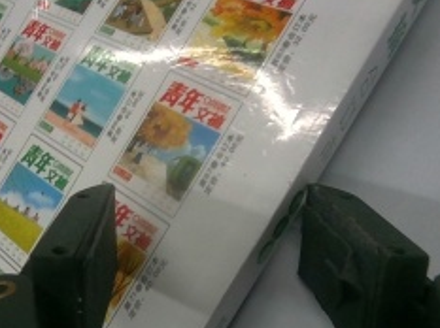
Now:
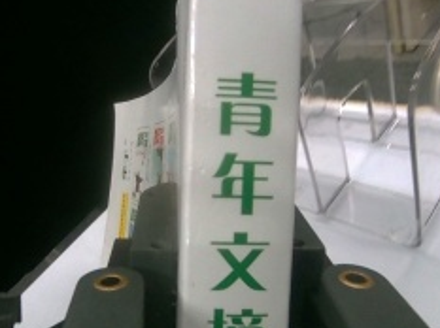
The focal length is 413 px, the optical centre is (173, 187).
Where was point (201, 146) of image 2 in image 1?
moved
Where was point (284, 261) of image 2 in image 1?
moved
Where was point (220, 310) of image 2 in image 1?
moved
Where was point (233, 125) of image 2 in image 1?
moved
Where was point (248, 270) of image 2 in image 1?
moved
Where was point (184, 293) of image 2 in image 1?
moved
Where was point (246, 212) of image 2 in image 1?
moved
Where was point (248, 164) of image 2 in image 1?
moved
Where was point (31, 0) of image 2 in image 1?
out of view
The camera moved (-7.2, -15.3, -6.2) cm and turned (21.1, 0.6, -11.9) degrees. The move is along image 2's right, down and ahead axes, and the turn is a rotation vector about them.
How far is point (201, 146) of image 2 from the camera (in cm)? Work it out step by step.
In image 1: it moved, so can't triangulate
Depth ≈ 6.6 cm
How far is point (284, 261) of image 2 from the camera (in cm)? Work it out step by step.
In image 1: it moved, so can't triangulate
Depth ≈ 6.9 cm
